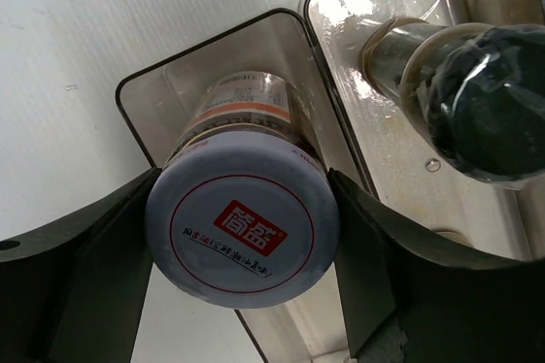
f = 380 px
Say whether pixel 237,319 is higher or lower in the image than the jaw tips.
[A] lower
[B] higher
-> [A]
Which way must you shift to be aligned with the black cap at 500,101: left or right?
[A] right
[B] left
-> [A]
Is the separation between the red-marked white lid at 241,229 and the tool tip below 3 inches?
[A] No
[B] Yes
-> [B]
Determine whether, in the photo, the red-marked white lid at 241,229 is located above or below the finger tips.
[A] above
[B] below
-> [B]
